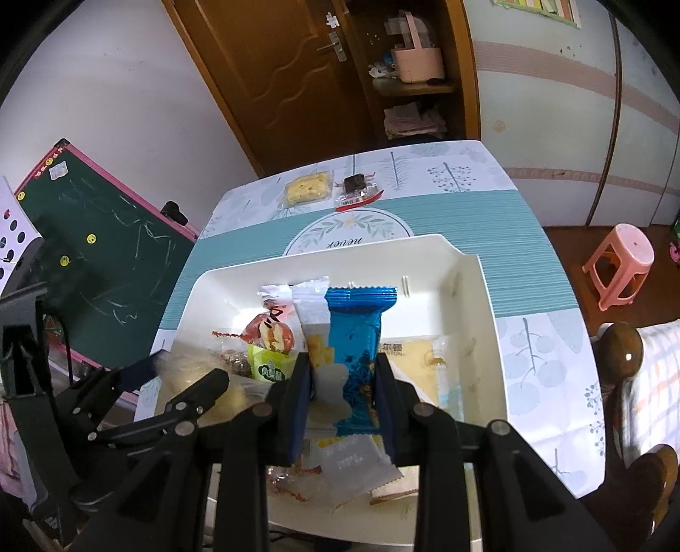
What's the range from the camera to point (321, 105) (centimeters)? A rough figure will do. 121 cm.
Need depth of the table @ (531, 238) from the camera. In centimeters, please. A rough figure will do. 28 cm.
Let me know the depth of point (478, 279). In centimeters, please. A rough figure will do. 19 cm.
